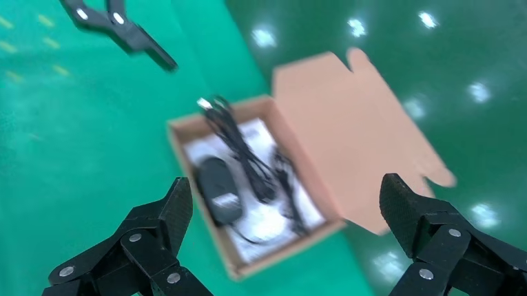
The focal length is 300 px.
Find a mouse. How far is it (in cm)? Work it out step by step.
Position in the image: (214, 178)
Edge pixels: (206, 159), (232, 223)
Size in pixels = √((232 - 206)² + (223 - 159)²) = 69 px
Physical size ≈ 10.8 cm
Distance = focal length × physical size / size in pixels = 300 × 10.8 / 69 = 47.0 cm
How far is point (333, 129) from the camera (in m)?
0.513
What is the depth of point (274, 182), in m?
0.499
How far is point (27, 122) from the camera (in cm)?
44.1
